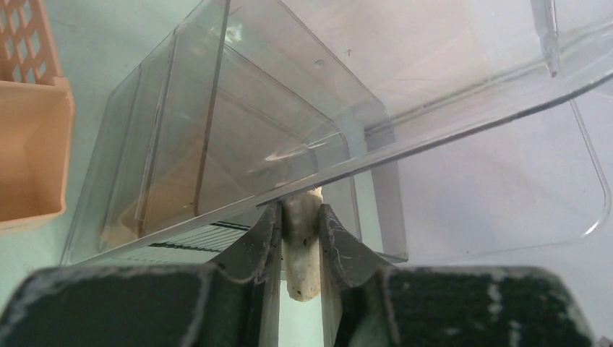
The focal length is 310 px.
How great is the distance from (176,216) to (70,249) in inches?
5.24

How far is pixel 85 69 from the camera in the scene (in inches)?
10.63

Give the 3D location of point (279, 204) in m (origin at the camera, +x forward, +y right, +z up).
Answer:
(0.139, -0.013, -0.013)

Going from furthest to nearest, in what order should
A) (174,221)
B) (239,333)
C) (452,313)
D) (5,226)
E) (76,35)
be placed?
1. (76,35)
2. (5,226)
3. (174,221)
4. (239,333)
5. (452,313)

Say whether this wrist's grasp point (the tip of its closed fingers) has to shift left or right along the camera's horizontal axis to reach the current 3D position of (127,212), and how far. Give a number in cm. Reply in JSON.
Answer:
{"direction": "left", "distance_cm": 10.2}

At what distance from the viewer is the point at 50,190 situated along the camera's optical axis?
0.197 m

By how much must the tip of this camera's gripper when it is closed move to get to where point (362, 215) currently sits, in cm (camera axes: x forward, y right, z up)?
(20.5, 6.4, -2.9)

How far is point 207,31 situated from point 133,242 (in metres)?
0.129

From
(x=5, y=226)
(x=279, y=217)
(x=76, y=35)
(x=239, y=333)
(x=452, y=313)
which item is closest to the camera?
(x=452, y=313)

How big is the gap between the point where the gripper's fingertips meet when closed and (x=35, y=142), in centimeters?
19.0

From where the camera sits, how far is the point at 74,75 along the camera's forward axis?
26.2cm

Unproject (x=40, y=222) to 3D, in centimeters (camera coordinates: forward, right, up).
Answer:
(19.1, -16.6, -3.0)

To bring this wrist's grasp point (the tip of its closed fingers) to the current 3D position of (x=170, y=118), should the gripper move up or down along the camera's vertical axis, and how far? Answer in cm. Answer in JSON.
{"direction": "up", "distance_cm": 5.1}

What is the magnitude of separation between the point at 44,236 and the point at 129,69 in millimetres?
173

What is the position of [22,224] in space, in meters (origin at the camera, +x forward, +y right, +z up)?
(0.182, -0.169, -0.029)

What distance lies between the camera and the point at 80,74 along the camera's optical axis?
266 mm

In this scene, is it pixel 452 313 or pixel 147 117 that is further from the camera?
pixel 147 117

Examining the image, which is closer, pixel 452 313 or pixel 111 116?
pixel 452 313

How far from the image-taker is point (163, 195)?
0.159 meters

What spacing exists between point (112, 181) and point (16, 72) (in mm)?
93

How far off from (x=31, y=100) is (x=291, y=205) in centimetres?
15.6

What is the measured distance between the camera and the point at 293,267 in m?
0.134

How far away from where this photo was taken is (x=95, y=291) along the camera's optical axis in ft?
0.109

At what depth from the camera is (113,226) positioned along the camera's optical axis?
0.183 m

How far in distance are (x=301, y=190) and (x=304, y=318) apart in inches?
12.31

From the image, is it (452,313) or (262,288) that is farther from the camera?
(262,288)

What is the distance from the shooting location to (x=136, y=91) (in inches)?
9.20
